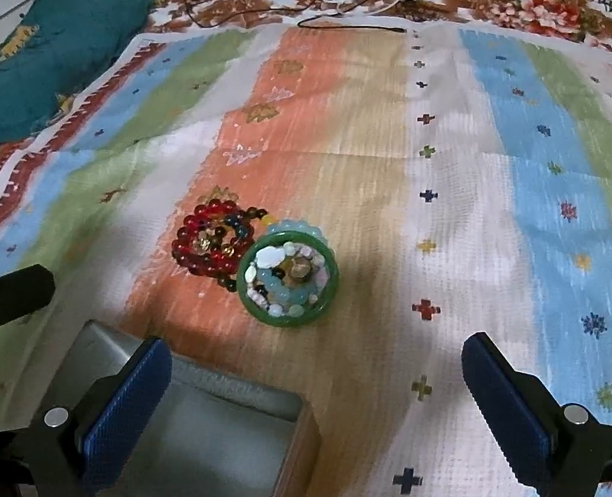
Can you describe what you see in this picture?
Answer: A green bangle and several beaded bracelets lie on a colorful striped cloth, with a grey open container and gripper fingers in the foreground and a teal cushion in the top left corner.
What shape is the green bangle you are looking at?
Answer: It is a round ring.
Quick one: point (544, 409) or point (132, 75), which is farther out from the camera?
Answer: point (132, 75)
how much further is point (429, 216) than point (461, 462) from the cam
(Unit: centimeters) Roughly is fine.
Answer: 12
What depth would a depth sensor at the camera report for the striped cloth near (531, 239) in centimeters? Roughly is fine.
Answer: 26
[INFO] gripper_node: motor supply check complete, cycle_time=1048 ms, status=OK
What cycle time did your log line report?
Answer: The log reported a cycle time of 1048 ms.
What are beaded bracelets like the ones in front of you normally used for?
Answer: They are normally worn around the wrist as jewelry.
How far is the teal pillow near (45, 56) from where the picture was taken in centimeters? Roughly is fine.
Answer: 55
